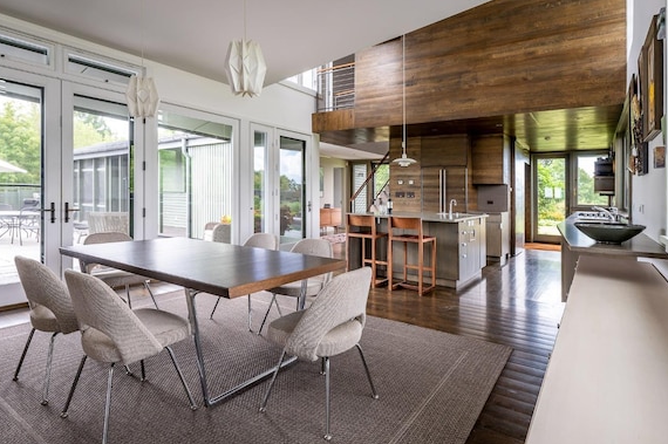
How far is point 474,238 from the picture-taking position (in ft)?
18.3

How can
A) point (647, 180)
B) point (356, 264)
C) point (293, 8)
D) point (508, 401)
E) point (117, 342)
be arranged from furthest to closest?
point (356, 264), point (293, 8), point (647, 180), point (508, 401), point (117, 342)

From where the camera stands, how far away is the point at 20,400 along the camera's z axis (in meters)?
2.37

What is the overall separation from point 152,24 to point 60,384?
3675 mm

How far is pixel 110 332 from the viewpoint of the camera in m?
1.94

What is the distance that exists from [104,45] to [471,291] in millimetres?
5520

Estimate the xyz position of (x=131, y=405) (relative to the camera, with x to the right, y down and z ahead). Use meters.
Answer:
(-1.15, 1.05, 2.31)

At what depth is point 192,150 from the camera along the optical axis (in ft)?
19.7

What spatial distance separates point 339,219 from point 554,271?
730 cm

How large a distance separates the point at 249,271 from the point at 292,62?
13.4 feet

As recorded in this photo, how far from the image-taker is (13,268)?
437cm

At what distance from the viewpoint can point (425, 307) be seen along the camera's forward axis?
4.29 metres

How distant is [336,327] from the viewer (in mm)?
2224

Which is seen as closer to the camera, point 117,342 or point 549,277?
point 117,342

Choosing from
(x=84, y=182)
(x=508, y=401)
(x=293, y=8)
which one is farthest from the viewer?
(x=84, y=182)

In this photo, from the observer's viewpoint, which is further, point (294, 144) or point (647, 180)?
point (294, 144)

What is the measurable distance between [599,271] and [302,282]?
1835mm

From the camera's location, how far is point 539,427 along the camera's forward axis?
30.3 inches

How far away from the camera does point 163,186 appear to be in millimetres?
5567

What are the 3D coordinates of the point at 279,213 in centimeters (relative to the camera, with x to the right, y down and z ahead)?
(-100, -16, 727)

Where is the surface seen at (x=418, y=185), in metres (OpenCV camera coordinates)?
(1.68, -0.72, 7.68)

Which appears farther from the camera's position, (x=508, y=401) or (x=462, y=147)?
(x=462, y=147)

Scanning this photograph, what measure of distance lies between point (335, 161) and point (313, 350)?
12.1 m
